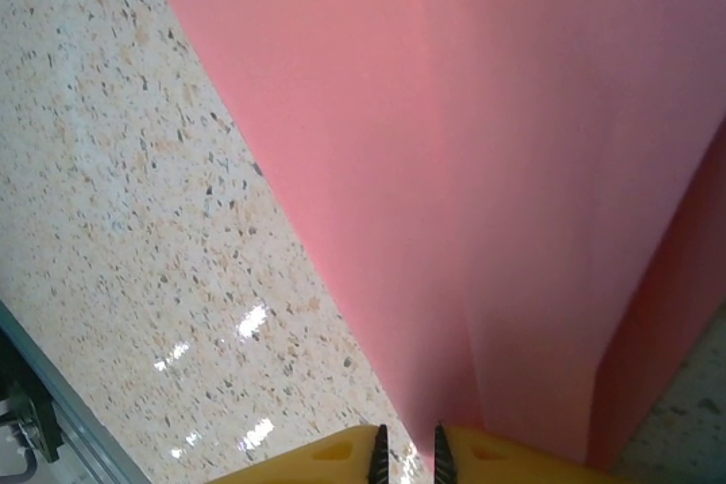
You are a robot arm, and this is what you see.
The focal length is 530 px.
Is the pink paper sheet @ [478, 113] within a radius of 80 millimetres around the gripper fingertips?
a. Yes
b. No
a
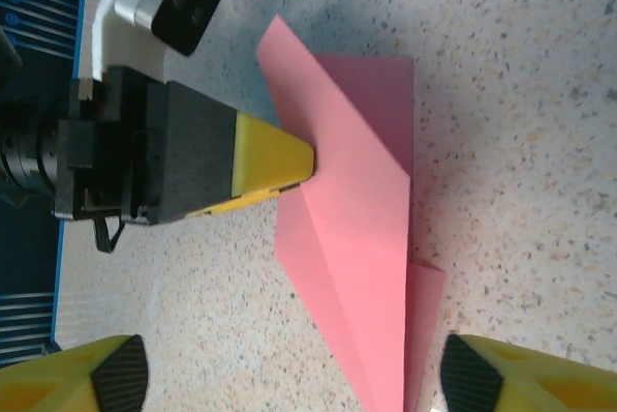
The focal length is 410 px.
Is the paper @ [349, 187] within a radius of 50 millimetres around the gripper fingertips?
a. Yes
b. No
b
